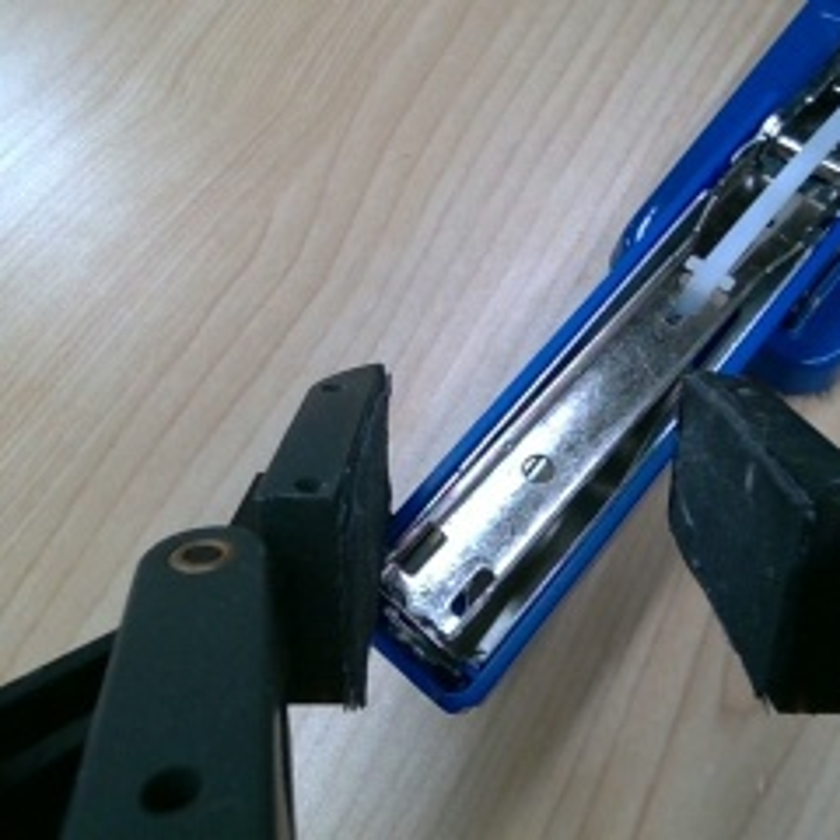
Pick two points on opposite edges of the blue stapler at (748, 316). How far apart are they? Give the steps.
Real size: about 4.9 cm
Endpoints: (635, 218), (825, 383)
Apparent size = sqrt((825 - 635)^2 + (383 - 218)^2) = 252 px
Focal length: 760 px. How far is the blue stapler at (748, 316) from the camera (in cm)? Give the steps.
Distance = focal length * real size / apparent size = 760 * 4.9 / 252 = 14.8 cm
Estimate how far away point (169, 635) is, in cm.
6.2
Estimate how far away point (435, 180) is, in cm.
17.1
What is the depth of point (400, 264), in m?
0.163
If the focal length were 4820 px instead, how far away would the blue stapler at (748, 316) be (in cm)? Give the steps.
Distance = focal length * real size / apparent size = 4820 * 4.9 / 252 = 93.7 cm
